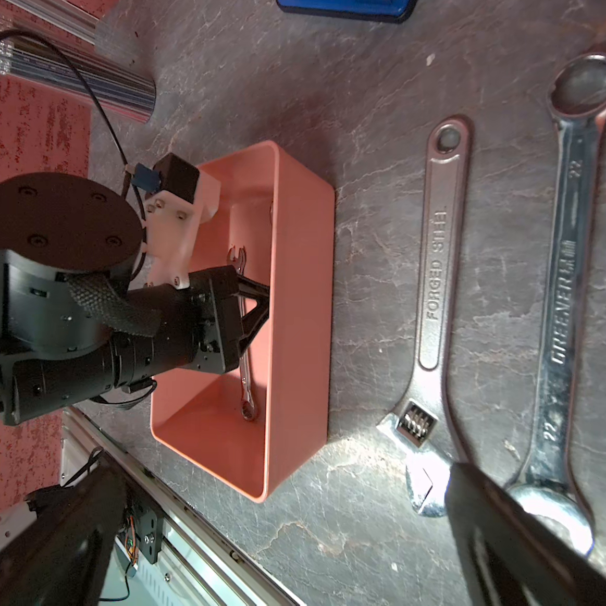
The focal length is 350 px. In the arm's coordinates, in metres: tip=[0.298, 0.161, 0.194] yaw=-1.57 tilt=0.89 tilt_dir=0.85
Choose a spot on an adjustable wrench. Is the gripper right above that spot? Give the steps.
Adjustable wrench: pixel (436, 284)
Spot straight below the gripper: (473, 390)
Error right in the picture ~ -0.018 m
Error up in the picture ~ 0.066 m
Picture right, in the arm's axes = (cos(yaw), sin(yaw)) = (cos(-1.57), sin(-1.57)) = (0.001, -1.000)
Picture up, in the arm's axes = (-sin(yaw), cos(yaw)) = (1.000, 0.001)
Move = error right * picture right + error up * picture up = -0.018 * (0.001, -1.000) + 0.066 * (1.000, 0.001) = (0.066, 0.018) m
Target = tip + move = (0.298, 0.161) + (0.066, 0.018) = (0.364, 0.179) m
Length of the move = sqrt(0.066**2 + 0.018**2) = 0.068 m
Lined up (within 0.02 m)? 0.068 >= 0.02, so no
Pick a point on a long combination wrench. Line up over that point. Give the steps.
Long combination wrench: pixel (565, 284)
Spot straight below the gripper: (473, 390)
Error right in the picture ~ 0.050 m
Error up in the picture ~ 0.062 m
Picture right, in the arm's axes = (cos(yaw), sin(yaw)) = (cos(-1.57), sin(-1.57)) = (0.001, -1.000)
Picture up, in the arm's axes = (-sin(yaw), cos(yaw)) = (1.000, 0.001)
Move = error right * picture right + error up * picture up = 0.050 * (0.001, -1.000) + 0.062 * (1.000, 0.001) = (0.062, -0.050) m
Target = tip + move = (0.298, 0.161) + (0.062, -0.050) = (0.360, 0.111) m
Length of the move = sqrt(0.062**2 + (-0.050)**2) = 0.080 m
Lined up before the move (within 0.02 m)? 0.080 >= 0.02, so no
